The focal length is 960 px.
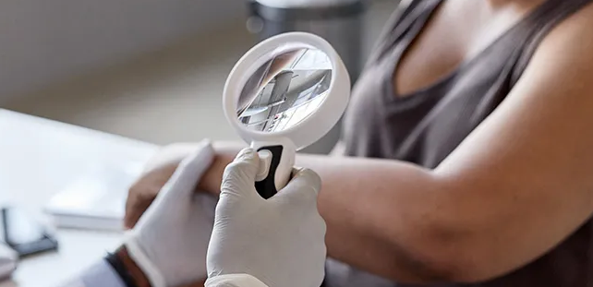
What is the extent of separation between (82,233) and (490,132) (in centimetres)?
55

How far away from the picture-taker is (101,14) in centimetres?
374

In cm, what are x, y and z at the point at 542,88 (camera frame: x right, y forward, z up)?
(27, 107, 6)

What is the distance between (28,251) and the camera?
1.20 meters

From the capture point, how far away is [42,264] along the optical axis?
119cm

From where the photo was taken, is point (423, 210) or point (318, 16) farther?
point (318, 16)

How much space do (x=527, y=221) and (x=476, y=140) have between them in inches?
4.2

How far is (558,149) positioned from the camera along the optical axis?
1.05 metres

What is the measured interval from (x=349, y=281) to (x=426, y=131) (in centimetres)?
22

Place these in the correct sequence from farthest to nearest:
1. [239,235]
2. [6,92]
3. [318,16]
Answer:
1. [6,92]
2. [318,16]
3. [239,235]

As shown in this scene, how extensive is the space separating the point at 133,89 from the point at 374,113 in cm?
251

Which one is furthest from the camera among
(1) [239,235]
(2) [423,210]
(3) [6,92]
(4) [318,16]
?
(3) [6,92]

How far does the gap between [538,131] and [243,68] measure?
1.07 ft

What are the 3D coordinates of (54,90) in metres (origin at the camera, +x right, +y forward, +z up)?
(-0.92, 3.61, 0.20)

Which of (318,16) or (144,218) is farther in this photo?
(318,16)

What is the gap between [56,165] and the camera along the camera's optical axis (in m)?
1.45

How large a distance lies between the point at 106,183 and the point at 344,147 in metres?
0.35

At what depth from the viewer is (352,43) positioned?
11.3ft

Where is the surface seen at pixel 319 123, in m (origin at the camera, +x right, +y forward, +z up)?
(0.02, 0.93, 0.02)

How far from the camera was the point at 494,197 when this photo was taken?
1033 mm

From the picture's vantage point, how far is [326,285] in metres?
1.34

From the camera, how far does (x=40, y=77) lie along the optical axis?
11.6 feet

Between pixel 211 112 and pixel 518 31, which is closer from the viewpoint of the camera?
pixel 518 31
